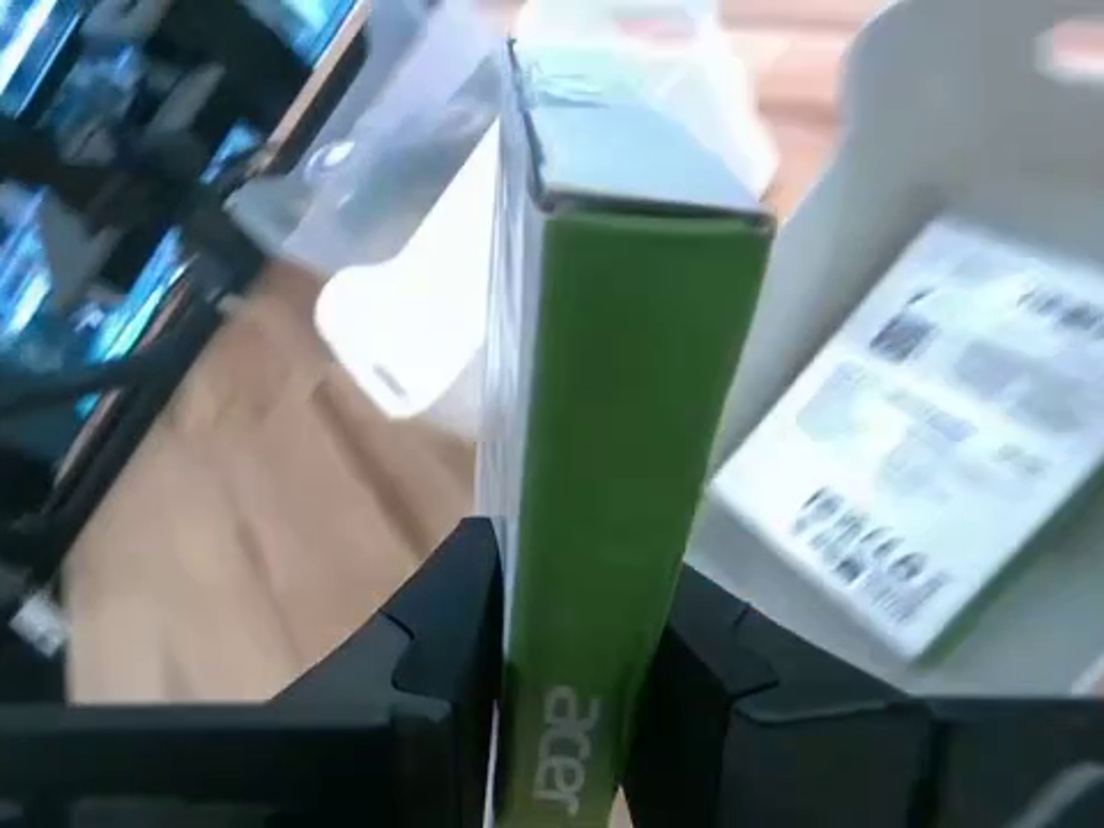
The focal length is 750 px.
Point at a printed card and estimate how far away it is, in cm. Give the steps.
Pixel: (971, 463)
Opposite edges: (814, 588), (1090, 264)
Size in the image = √((1090 − 814)² + (588 − 264)²) = 426 px
Physical size ≈ 12.3 cm
Depth = focal length × physical size / size in the image = 750 × 12.3 / 426 = 21.7 cm
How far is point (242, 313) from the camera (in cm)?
66.3
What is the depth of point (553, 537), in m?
0.06
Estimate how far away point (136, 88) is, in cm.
96.4
